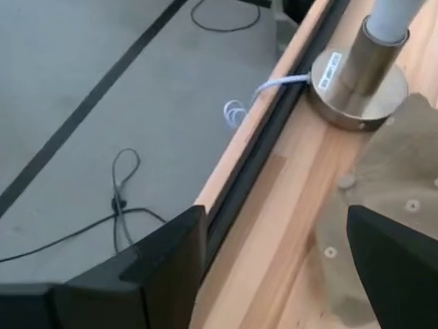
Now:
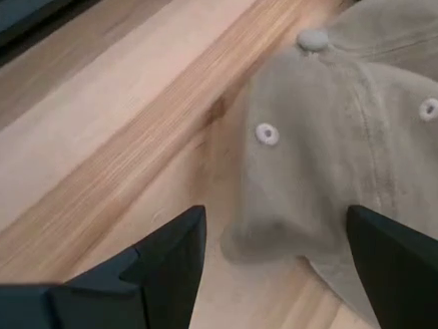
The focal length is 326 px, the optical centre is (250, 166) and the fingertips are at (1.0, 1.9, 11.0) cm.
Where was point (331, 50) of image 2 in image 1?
[360, 180]
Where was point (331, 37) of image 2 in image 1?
[358, 171]
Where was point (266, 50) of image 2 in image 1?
[322, 201]
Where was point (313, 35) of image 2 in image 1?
[346, 178]
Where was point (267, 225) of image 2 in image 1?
[342, 300]
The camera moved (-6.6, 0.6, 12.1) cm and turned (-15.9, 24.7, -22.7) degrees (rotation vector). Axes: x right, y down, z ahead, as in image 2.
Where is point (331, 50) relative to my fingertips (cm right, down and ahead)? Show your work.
Match in image 1: (360, 180)
Lens distortion: small
Without the rotation = (360, 180) rotated by (15.9, -24.7, 22.7) degrees = (223, 104)
Parallax in x = 223 - 331 = -108 px
Pixels from centre = 223 - 250 = -27 px
Depth = (focal length × move right - pixels from centre × move ahead) / parallax = (326 × (-6.6) - (-27) × 12.1) / (-108) = (-2151.6 - (-326.7)) / (-108) = -1824.9 / (-108) = 16.9 cm
Right of the camera = (x - centre x) × depth / focal length = (331 - 250) × 16.9 / 326 = 4.2 cm
Down from the camera = (y - centre y) × depth / focal length = (50 - 166) × 16.9 / 326 = -6.0 cm
Offset = (right, down, depth) - fingertips = (4.2, -6.0, 16.9) - (1.0, 1.9, 11.0) = (3.2, -7.9, 5.9) cm
Between the fingers? no
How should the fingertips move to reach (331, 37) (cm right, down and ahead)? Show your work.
Match in image 1: (358, 171)
Lens distortion: small
Without the rotation = (358, 171) rotated by (15.9, -24.7, 22.7) degrees = (225, 95)
Parallax in x = 225 - 331 = -106 px
Pixels from centre = 225 - 250 = -25 px
Depth = (focal length × move right - pixels from centre × move ahead) / parallax = (326 × (-6.6) - (-25) × 12.1) / (-106) = (-2151.6 - (-302.5)) / (-106) = -1849.1 / (-106) = 17.4 cm
Right of the camera = (x - centre x) × depth / focal length = (331 - 250) × 17.4 / 326 = 4.3 cm
Down from the camera = (y - centre y) × depth / focal length = (37 - 166) × 17.4 / 326 = -6.9 cm
Offset = (right, down, depth) - fingertips = (4.3, -6.9, 17.4) - (1.0, 1.9, 11.0) = (3.3, -8.8, 6.4) cm
Between the fingers? no
